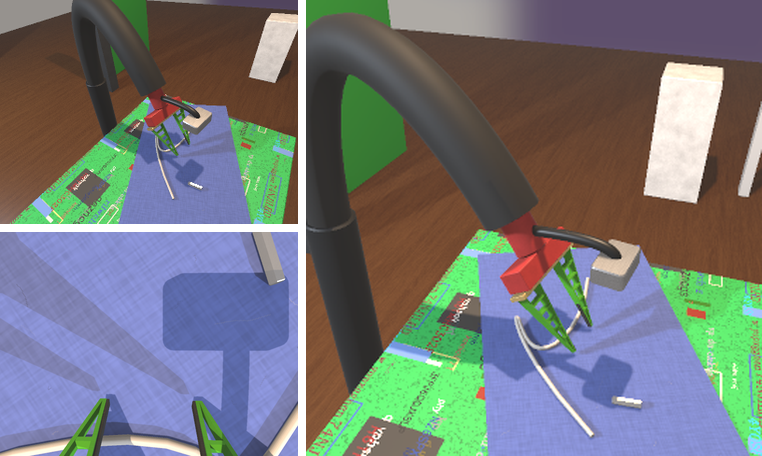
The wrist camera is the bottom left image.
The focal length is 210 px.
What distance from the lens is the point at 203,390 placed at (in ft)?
0.415

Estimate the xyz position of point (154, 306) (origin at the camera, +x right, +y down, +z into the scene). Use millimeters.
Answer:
(3, -23, 128)

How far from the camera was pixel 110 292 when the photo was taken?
12.9 centimetres

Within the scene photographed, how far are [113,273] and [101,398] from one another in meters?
0.076

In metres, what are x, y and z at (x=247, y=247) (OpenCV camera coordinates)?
(0.060, -0.058, 0.127)

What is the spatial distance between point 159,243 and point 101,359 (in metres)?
0.079

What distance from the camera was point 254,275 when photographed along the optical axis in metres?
0.127

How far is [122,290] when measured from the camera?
128 millimetres

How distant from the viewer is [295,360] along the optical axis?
4.94 inches

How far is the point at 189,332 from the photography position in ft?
0.417

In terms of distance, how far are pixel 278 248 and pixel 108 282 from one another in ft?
0.344

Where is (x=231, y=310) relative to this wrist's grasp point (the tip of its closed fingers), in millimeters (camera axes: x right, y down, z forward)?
(49, -54, 5)

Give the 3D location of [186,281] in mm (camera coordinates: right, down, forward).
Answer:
(23, -38, 128)

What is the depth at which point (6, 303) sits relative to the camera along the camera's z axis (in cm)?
13.0

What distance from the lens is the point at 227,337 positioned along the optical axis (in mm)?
127

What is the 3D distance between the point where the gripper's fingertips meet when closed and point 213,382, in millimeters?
39

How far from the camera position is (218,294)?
0.417 feet

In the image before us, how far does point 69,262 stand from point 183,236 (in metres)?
0.072

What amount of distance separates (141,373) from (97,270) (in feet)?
0.224

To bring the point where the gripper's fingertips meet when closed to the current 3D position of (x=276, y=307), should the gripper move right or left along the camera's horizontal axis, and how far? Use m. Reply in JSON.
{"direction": "right", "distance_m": 0.076}

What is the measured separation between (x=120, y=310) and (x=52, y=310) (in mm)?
42
